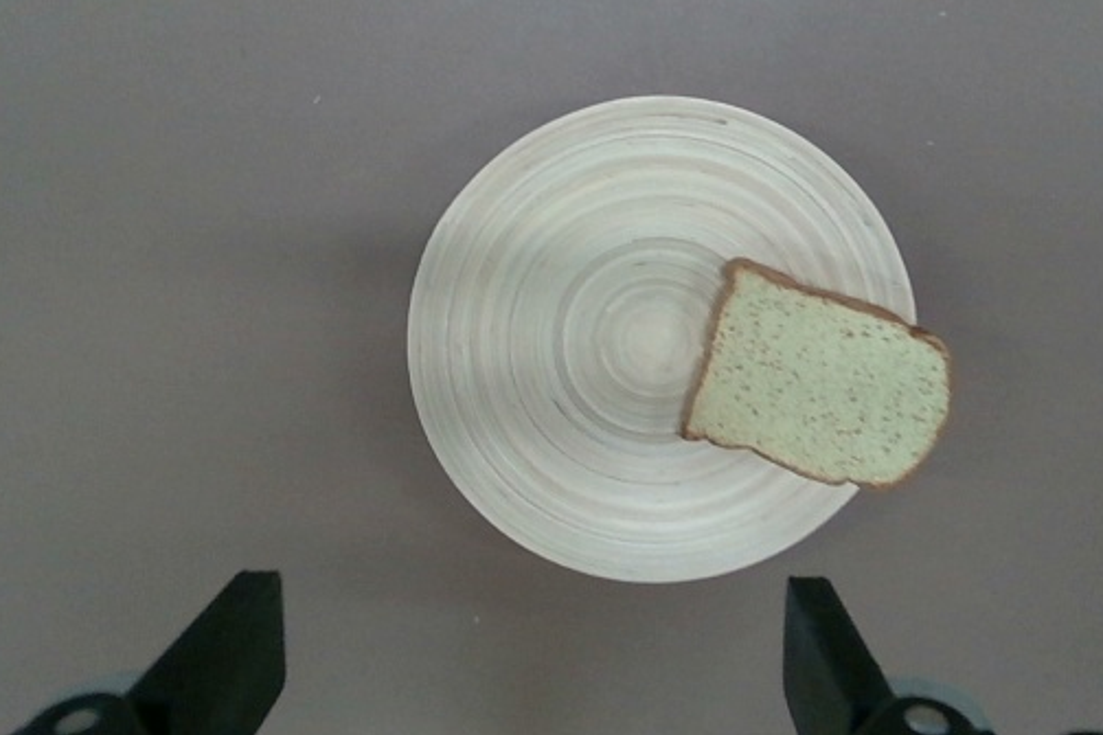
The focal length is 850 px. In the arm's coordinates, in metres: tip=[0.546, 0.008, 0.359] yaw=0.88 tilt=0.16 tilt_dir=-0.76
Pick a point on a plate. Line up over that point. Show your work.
Plate: pixel (569, 281)
Going straight down, the gripper lands at: (581, 230)
Error right in the image ~ -0.008 m
Error up in the image ~ -0.033 m
Image right, in the arm's axes = (cos(yaw), sin(yaw)) = (cos(0.88), sin(0.88)) = (0.637, 0.771)
Image up, in the arm's axes = (-sin(yaw), cos(yaw)) = (-0.771, 0.637)
Move = error right * image right + error up * image up = -0.008 * (0.637, 0.771) + (-0.033) * (-0.771, 0.637) = (0.020, -0.027) m
Goal = tip + move = (0.546, 0.008) + (0.020, -0.027) = (0.566, -0.019) m
Length of the move = sqrt(0.020**2 + (-0.027)**2) = 0.034 m
Already lined up (within 0.02 m)? 0.034 >= 0.02, so no
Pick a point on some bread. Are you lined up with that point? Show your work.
Bread: pixel (816, 382)
Going straight down, the gripper lands at: (581, 230)
Error right in the image ~ 0.137 m
Error up in the image ~ -0.087 m
Image right, in the arm's axes = (cos(yaw), sin(yaw)) = (cos(0.88), sin(0.88)) = (0.637, 0.771)
Image up, in the arm's axes = (-sin(yaw), cos(yaw)) = (-0.771, 0.637)
Move = error right * image right + error up * image up = 0.137 * (0.637, 0.771) + (-0.087) * (-0.771, 0.637) = (0.154, 0.050) m
Goal = tip + move = (0.546, 0.008) + (0.154, 0.050) = (0.700, 0.058) m
Length of the move = sqrt(0.154**2 + 0.050**2) = 0.162 m
Lined up (within 0.02 m)? 0.162 >= 0.02, so no
